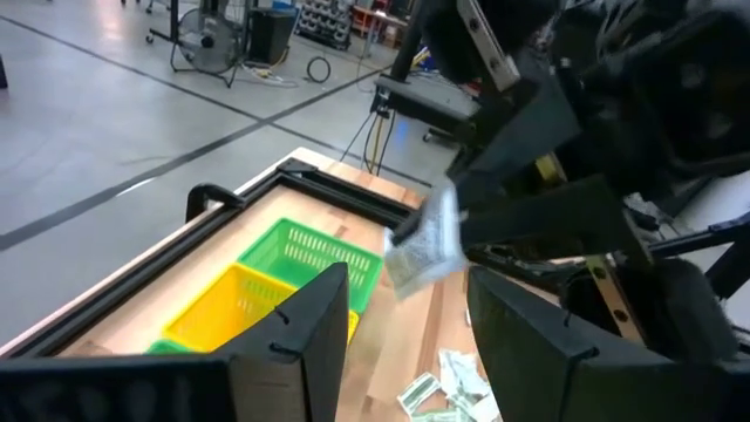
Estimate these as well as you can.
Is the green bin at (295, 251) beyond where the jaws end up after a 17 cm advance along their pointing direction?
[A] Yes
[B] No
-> [A] Yes
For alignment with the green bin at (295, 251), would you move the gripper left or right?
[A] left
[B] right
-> [A] left
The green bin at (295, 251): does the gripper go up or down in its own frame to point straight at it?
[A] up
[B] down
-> [B] down
